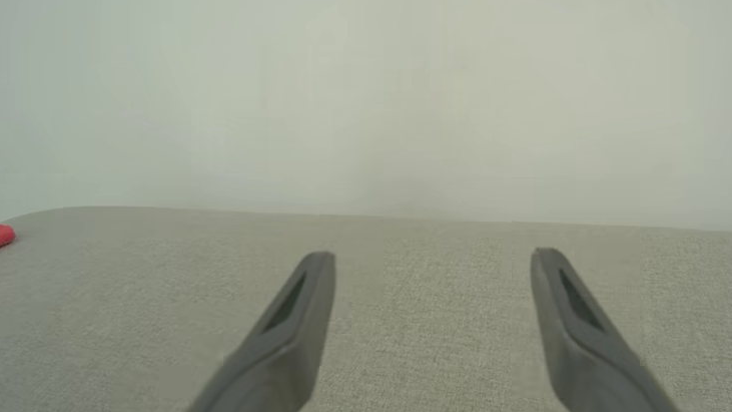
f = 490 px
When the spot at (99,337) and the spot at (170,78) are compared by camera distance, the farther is the spot at (170,78).
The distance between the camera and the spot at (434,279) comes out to 14 in.
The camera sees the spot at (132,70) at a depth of 27 in.
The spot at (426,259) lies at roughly 15 in from the camera.
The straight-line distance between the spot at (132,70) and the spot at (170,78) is 2 in.
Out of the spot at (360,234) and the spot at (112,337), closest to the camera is the spot at (112,337).
